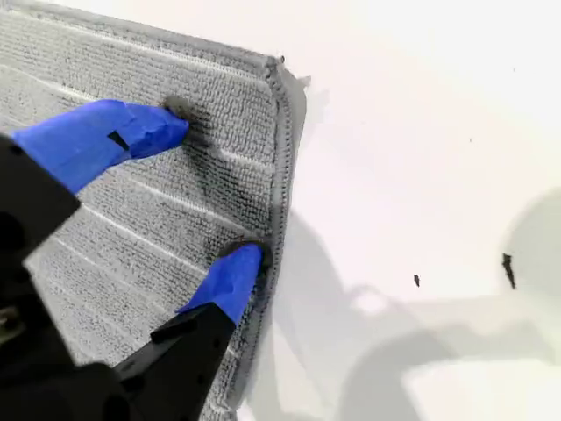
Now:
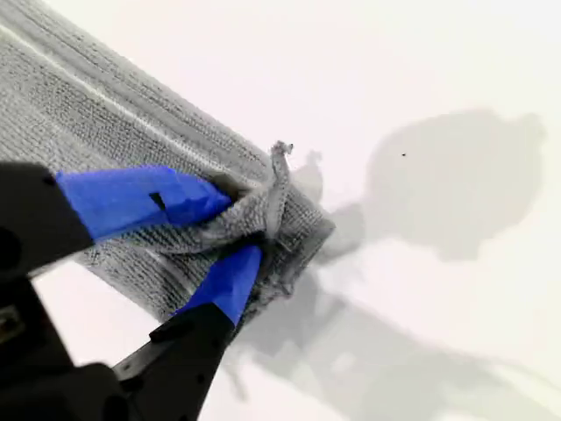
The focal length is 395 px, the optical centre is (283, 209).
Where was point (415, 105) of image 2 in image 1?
out of view
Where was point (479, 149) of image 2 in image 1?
out of view
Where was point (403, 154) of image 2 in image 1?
out of view
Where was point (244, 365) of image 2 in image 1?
out of view
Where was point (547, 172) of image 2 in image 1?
out of view
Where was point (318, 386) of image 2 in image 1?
out of view
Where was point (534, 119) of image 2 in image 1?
out of view
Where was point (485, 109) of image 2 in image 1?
out of view
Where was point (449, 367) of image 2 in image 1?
out of view
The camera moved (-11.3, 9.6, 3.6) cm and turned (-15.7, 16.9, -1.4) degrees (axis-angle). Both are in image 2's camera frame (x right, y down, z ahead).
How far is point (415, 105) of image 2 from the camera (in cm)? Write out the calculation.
Match in image 1: out of view, so can't triangulate
Depth ≈ 14.3 cm
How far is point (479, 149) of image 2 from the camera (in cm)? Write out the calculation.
Match in image 1: out of view, so can't triangulate
Depth ≈ 14.5 cm
